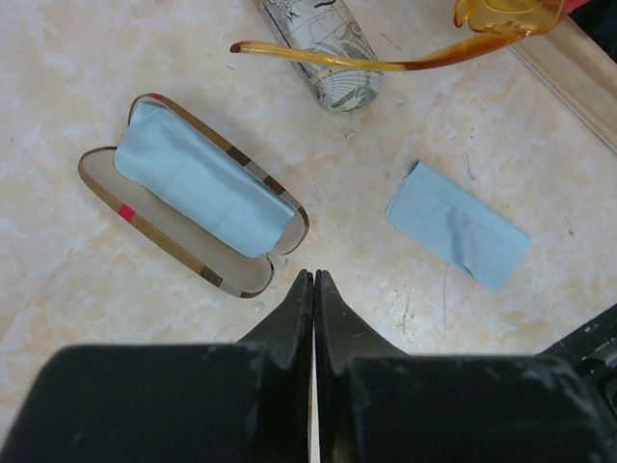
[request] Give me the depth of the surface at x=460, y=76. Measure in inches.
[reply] 14.4 inches
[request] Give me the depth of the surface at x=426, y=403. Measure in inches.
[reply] 1.2 inches
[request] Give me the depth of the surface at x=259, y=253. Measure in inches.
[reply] 12.2 inches
